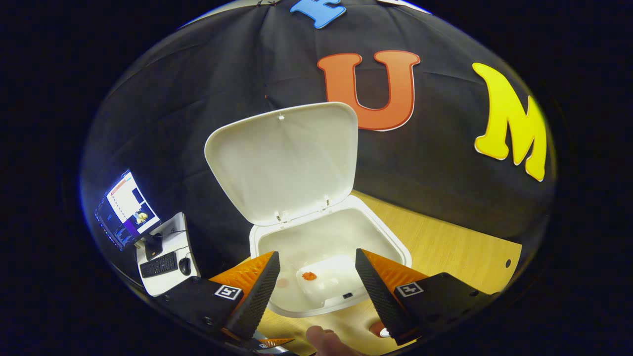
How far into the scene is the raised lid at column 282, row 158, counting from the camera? The camera is 7.6 inches from the raised lid at column 282, row 158.
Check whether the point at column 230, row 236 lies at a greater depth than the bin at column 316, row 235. yes
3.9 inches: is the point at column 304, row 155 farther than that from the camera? yes
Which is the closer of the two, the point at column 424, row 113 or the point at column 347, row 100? The point at column 424, row 113 is closer.
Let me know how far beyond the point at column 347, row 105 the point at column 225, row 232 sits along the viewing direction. 27.4 inches behind.
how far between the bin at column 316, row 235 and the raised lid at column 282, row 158 About 8.0 inches, straight-line.
